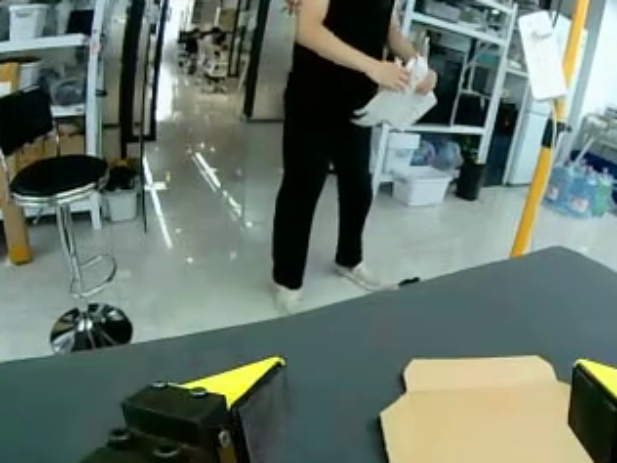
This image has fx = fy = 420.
Input: I need to know: is point (x=346, y=295) over 15 feet from the camera? (yes/no)
Output: no
Input: Between point (x=303, y=405) and point (x=553, y=342), what's the distance?
Output: 1.1 feet
Input: Estimate the distance between the camera and point (x=553, y=342).
Output: 1.5 feet
Input: Which one is closer up, point (x=231, y=98) or point (x=303, y=405)?
Output: point (x=303, y=405)
Input: So how far away from us is point (x=584, y=174) in this picture?
Output: 10.1 feet
Input: Find which of point (x=461, y=379) and point (x=522, y=59) lies farther from the camera.
Output: point (x=522, y=59)
